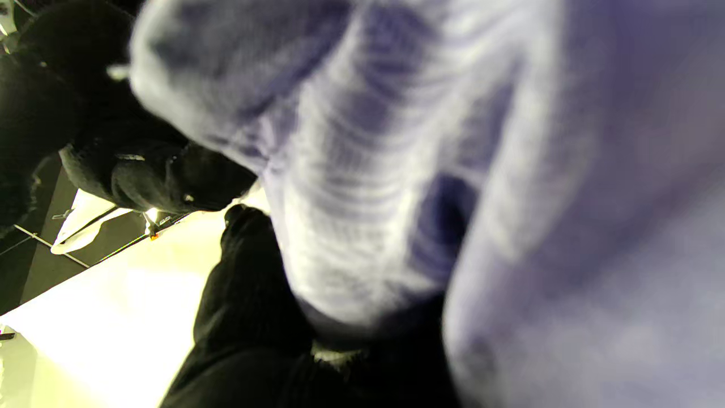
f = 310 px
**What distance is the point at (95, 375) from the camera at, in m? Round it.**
I'd say 0.77 meters.

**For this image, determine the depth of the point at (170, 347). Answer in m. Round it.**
Around 0.74 meters.

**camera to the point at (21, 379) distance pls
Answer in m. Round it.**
Approximately 0.80 meters.

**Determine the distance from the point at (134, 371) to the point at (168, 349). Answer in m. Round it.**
I'd say 0.11 meters.

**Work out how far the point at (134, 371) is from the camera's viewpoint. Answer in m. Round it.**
Roughly 0.75 meters from the viewpoint.

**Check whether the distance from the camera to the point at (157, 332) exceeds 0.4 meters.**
yes

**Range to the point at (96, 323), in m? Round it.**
0.84 meters or so.

